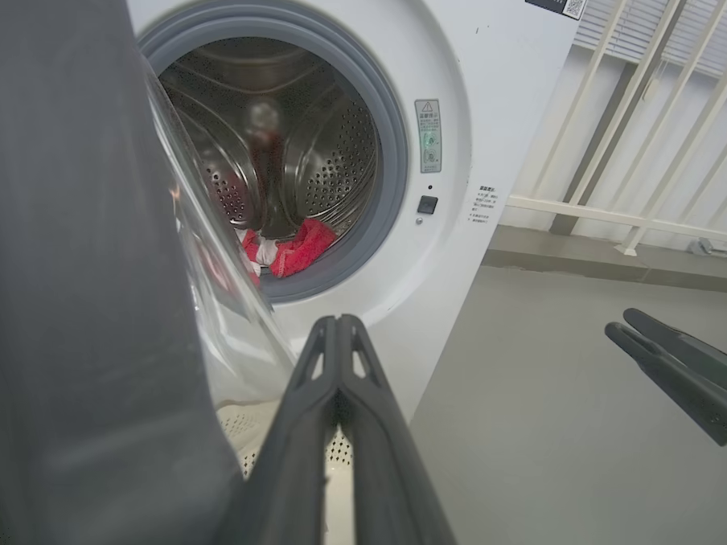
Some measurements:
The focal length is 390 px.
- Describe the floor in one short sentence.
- The floor is smooth, plain and grey.
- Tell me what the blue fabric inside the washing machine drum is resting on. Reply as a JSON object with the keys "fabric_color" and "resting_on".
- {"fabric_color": "red and white, not blue", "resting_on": "the bottom of the metal drum, near its opening"}
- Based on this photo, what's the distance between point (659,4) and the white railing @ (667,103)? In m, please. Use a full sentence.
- In the real scene, point (659,4) and the white railing @ (667,103) are separated by 0.33 metres, point to point.
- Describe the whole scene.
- A white front-loading washing machine stands with its door open, and a bit of red and white fabric lies inside the metal drum. Dark gripper fingers reach in from the bottom of the view, with a perforated, pale basket-like object below the machine. To the right are a plain grey floor, a pale railing and another pair of dark gripper fingers.
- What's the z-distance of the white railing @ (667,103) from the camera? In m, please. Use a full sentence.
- In this image, the depth of the white railing @ (667,103) is roughly 1.43 metres.
